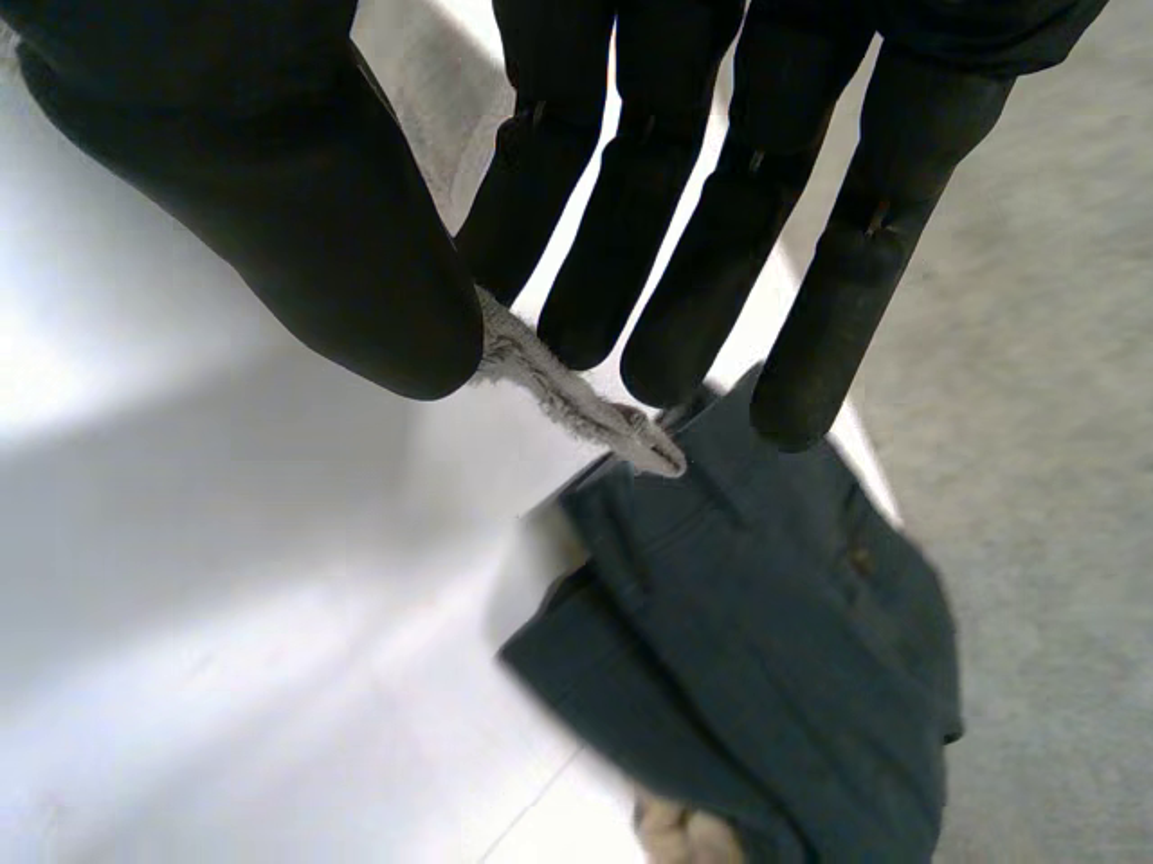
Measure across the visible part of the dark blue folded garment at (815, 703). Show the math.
True span ≈ 22.0 cm
Endpoints: (586, 474), (940, 827)
Apparent span = √((940 − 586)² + (827 − 474)²) = 500 px
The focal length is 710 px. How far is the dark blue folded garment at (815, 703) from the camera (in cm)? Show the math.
Distance from the camera = focal length × true span ÷ apparent span = 710 × 22.0 ÷ 500 = 31.2 cm
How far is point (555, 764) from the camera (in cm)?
33.4
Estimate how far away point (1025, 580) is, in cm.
67.2
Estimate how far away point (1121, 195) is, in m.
0.528
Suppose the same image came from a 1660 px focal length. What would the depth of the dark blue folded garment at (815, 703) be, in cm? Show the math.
Distance from the camera = focal length × true span ÷ apparent span = 1660 × 22.0 ÷ 500 = 73.0 cm
